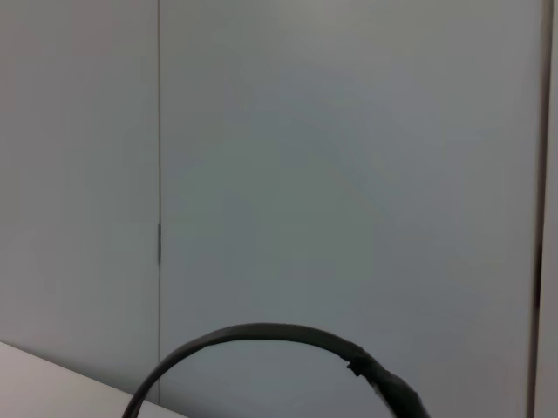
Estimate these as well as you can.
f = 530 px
Between the spot at (309,131) and the spot at (89,219), the lens is nearest to the spot at (309,131).
The distance of the spot at (160,126) from the spot at (89,219) is about 6.7 inches.
From the viewpoint of this photo, the spot at (94,209) is 25.6 inches away.
The spot at (37,215) appears at a camera distance of 28.3 inches.
